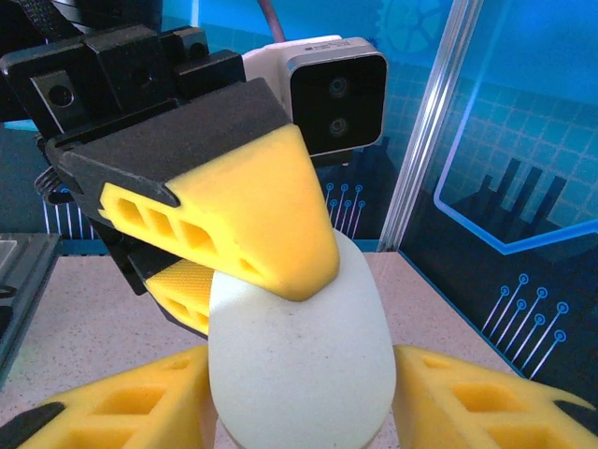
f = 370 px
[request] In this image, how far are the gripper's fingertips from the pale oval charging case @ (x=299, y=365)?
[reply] Looks like 1.4 cm.
